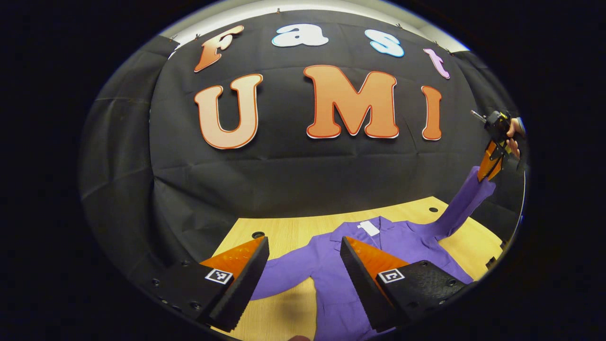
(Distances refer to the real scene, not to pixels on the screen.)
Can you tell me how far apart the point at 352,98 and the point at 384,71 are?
0.760 feet

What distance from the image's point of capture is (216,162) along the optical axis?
0.595 meters

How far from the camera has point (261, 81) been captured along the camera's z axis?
17.81 inches

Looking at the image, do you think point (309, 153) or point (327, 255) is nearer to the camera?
point (327, 255)

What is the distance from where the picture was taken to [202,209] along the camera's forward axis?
2.256 ft

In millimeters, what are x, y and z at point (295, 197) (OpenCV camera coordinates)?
(-37, 117, 680)

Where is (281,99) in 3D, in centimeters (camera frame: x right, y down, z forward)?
(-8.0, -31.4, 48.8)

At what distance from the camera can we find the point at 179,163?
569 mm

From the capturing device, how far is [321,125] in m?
0.524

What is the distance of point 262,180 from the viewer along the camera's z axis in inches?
25.06

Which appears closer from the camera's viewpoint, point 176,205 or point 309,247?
point 309,247

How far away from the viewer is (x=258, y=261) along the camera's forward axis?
0.351 feet

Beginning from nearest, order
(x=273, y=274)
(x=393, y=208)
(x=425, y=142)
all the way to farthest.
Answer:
(x=273, y=274) < (x=425, y=142) < (x=393, y=208)

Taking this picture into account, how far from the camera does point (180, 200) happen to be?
0.631 metres

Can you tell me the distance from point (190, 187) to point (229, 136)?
389 millimetres

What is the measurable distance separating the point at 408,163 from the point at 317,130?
0.465 m

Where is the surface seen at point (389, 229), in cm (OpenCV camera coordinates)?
(35.5, 25.7, 51.5)

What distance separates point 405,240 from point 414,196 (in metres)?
0.397

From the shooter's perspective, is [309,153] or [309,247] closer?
[309,247]

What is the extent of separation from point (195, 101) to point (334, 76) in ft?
1.964

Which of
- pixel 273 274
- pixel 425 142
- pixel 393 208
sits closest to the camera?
pixel 273 274

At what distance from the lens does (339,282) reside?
1.000 feet

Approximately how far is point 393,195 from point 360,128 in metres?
0.446
